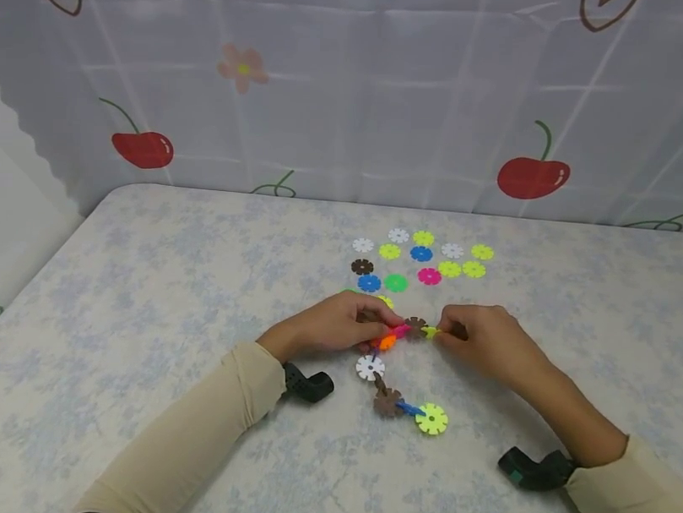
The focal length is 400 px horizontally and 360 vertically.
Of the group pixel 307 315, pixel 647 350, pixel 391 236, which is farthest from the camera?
pixel 391 236

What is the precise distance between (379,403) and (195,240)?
38.5cm

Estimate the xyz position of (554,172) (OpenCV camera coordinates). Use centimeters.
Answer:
(30.9, -13.5, 60.1)

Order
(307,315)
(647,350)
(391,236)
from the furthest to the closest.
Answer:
(391,236), (647,350), (307,315)

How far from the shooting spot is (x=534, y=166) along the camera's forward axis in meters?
0.60

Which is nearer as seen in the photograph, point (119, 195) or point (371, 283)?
point (371, 283)

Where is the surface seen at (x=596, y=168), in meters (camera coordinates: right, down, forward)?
(0.360, -0.138, 0.586)

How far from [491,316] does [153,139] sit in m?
0.58

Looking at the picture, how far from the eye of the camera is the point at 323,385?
43.9 centimetres

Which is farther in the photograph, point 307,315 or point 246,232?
point 246,232

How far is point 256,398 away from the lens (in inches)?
15.67

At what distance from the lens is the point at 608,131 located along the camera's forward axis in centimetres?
54.2

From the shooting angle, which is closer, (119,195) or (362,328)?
(362,328)

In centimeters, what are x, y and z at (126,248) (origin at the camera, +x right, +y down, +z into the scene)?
(-33.0, -1.3, 60.1)

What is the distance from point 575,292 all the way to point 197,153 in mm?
615

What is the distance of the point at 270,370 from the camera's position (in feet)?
1.34

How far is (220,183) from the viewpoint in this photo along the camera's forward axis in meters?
0.70

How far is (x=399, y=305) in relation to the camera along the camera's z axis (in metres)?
0.55

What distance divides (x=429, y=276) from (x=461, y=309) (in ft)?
0.43

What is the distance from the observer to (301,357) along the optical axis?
1.599 feet

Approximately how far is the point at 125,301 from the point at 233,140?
0.31 meters

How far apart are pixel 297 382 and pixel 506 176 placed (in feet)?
1.47

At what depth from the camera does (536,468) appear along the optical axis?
0.38m
